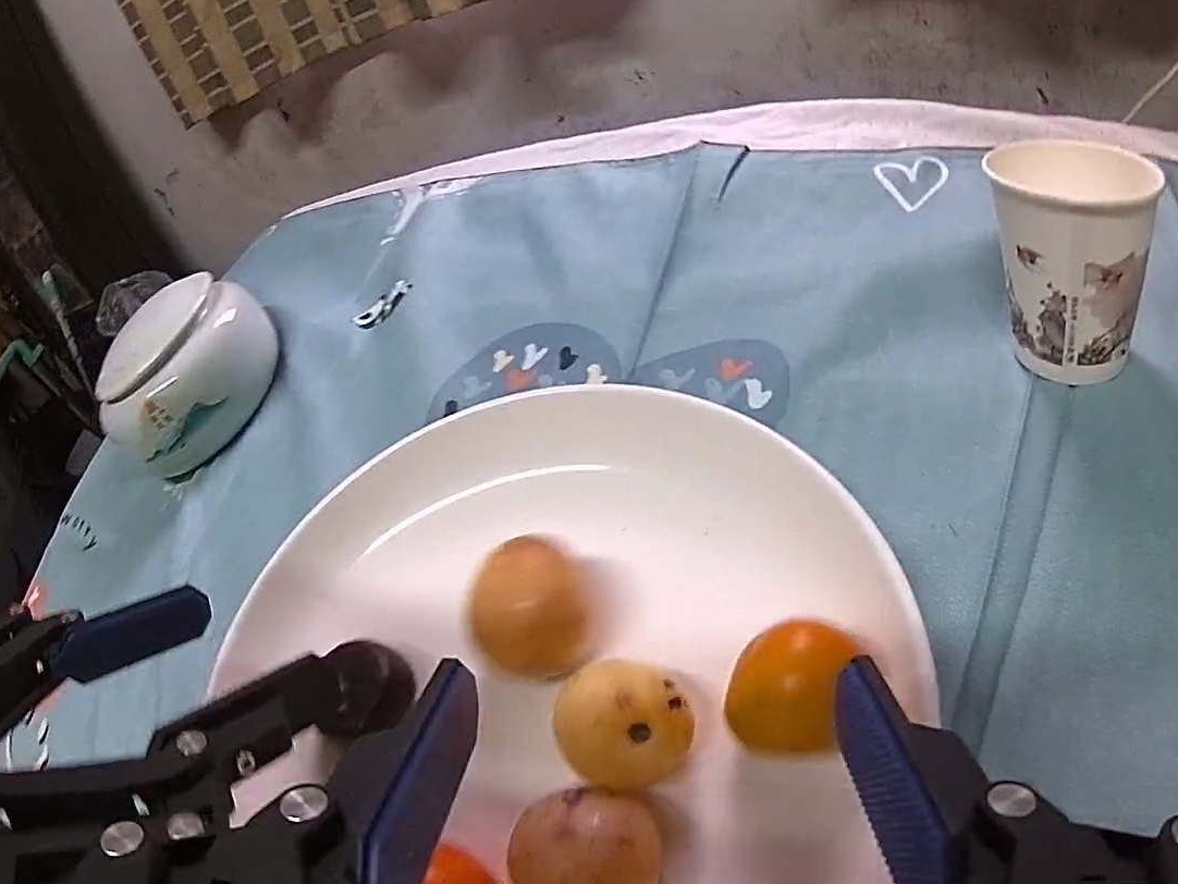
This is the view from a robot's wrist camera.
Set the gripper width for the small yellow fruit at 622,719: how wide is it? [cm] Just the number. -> 3.8
